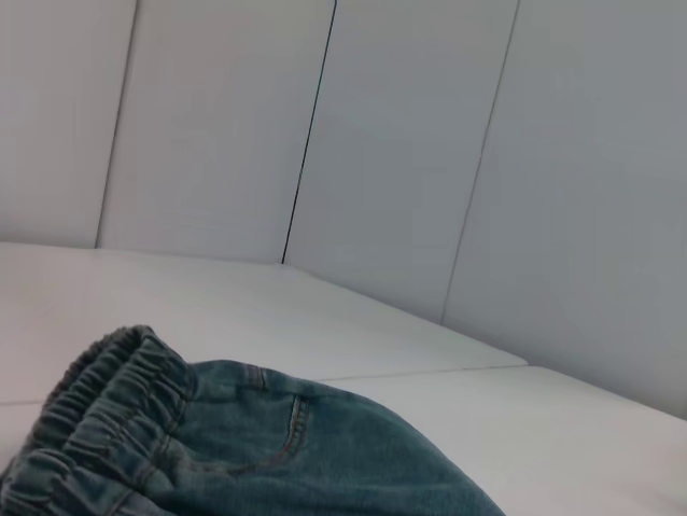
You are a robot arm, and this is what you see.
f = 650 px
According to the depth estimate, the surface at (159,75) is 107 centimetres from the camera.
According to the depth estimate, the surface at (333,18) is 131 centimetres from the camera.
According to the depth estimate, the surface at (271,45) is 121 centimetres from the camera.
